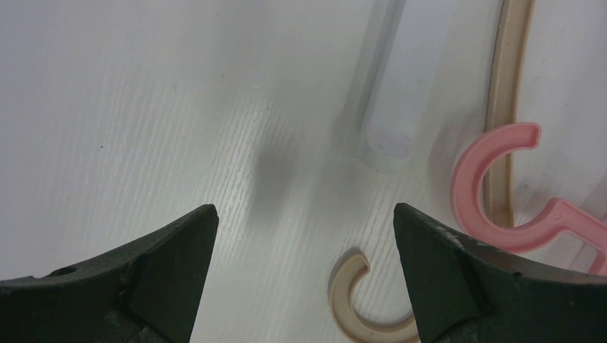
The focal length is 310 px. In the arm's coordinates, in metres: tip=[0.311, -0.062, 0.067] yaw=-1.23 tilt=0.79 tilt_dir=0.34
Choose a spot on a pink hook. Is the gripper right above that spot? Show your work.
Pink hook: pixel (561, 218)
Spot straight below the gripper: (305, 193)
Offset right in the picture ≈ 0.156 m
Offset up in the picture ≈ -0.013 m
Picture right, in the arm's axes = (cos(yaw), sin(yaw)) = (cos(-1.23), sin(-1.23)) = (0.334, -0.942)
Picture up, in the arm's axes = (-sin(yaw), cos(yaw)) = (0.942, 0.334)
Move = offset right * picture right + offset up * picture up = 0.156 * (0.334, -0.942) + (-0.013) * (0.942, 0.334) = (0.040, -0.151) m
Goal = tip + move = (0.311, -0.062) + (0.040, -0.151) = (0.351, -0.213) m
Length of the move = sqrt(0.040^2 + (-0.151)^2) = 0.156 m
Lined up (within 0.02 m)? 0.156 >= 0.02, so no
